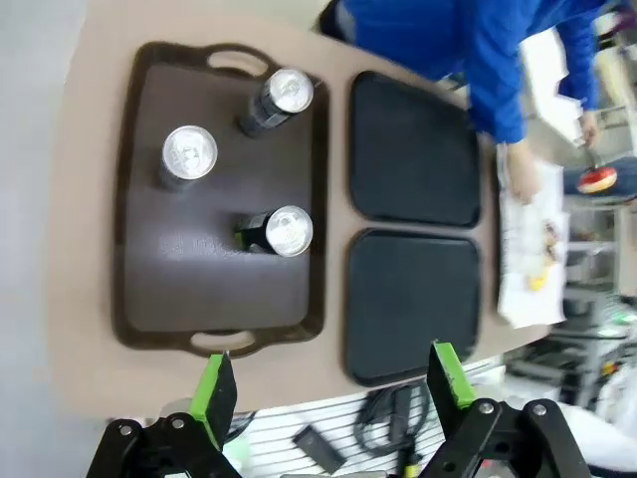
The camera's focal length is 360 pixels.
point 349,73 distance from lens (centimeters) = 56
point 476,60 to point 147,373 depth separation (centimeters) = 11
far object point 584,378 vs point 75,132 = point 584,378
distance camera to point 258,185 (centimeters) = 48
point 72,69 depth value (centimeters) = 35
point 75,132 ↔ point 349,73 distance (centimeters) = 43
